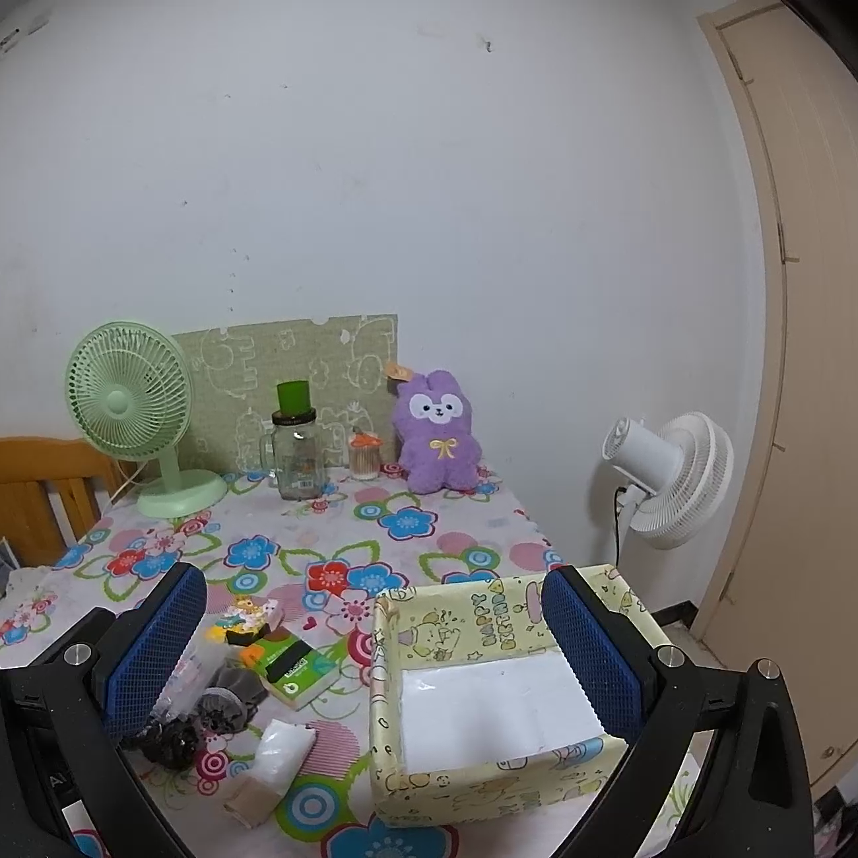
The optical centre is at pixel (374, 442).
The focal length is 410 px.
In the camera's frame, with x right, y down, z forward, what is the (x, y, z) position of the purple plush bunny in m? 0.099, -0.066, 0.666
